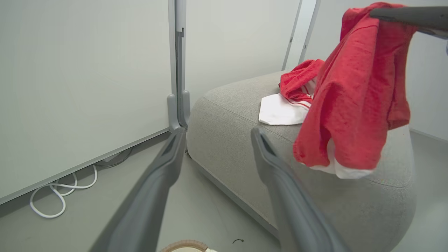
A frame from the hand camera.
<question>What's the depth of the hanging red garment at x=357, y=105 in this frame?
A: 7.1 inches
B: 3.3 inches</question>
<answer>A</answer>
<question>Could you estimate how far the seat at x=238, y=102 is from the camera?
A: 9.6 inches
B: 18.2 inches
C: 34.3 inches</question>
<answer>B</answer>
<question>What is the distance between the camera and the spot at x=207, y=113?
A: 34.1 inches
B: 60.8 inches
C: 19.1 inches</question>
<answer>C</answer>
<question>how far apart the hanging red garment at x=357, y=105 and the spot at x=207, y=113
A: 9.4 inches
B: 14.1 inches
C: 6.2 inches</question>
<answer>B</answer>
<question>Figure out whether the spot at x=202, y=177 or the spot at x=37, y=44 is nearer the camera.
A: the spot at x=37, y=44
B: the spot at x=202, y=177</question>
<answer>A</answer>
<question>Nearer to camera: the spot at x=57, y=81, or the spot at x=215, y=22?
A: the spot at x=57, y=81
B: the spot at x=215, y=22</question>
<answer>A</answer>
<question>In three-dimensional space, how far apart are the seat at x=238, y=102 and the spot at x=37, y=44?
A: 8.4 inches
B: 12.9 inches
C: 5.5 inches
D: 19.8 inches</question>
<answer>D</answer>
